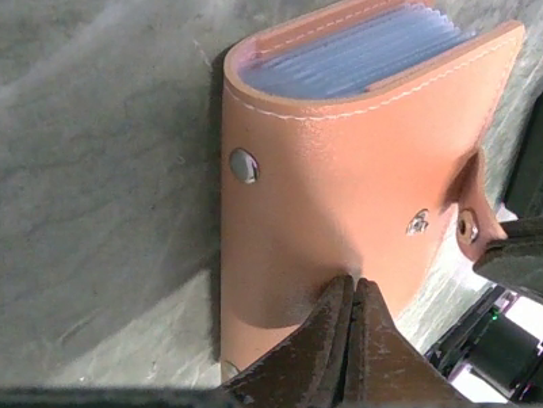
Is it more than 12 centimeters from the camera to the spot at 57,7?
no
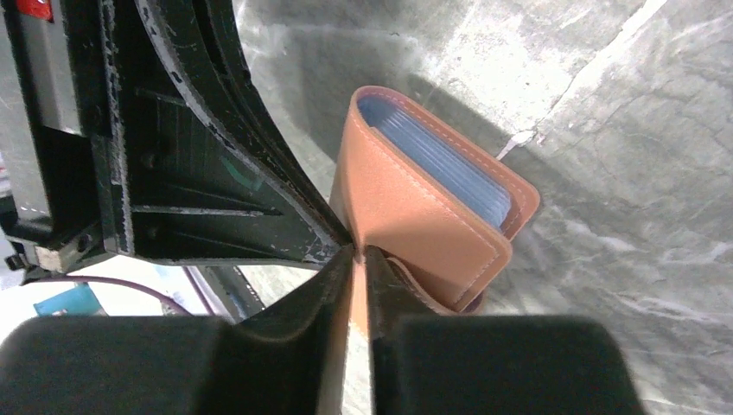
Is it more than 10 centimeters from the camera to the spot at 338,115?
yes
